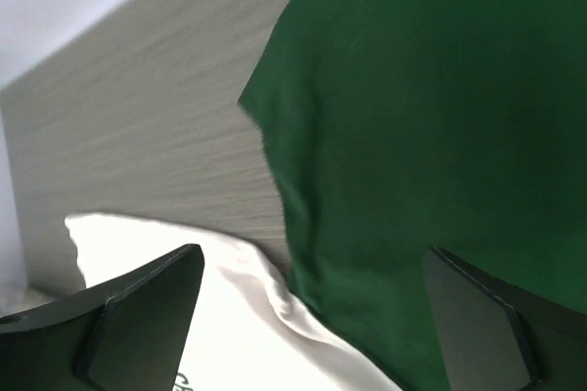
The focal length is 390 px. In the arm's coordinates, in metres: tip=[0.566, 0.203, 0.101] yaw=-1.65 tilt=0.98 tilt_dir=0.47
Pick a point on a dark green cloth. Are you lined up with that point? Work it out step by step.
Dark green cloth: at (449, 111)
Where the gripper would land, going straight down: (397, 233)
Error right in the image ≈ 0.027 m
Error up in the image ≈ 0.061 m
Image right, in the arm's axes = (cos(yaw), sin(yaw)) = (cos(-1.65), sin(-1.65)) = (-0.079, -0.997)
Image up, in the arm's axes = (-sin(yaw), cos(yaw)) = (0.997, -0.079)
Move = error right × image right + error up × image up = 0.027 × (-0.079, -0.997) + 0.061 × (0.997, -0.079) = (0.059, -0.032) m
Target = tip + move = (0.566, 0.203) + (0.059, -0.032) = (0.625, 0.171) m
Length of the move = √(0.059² + (-0.032)²) = 0.067 m
Lined up (within 0.02 m)? 0.067 ≥ 0.02, so no
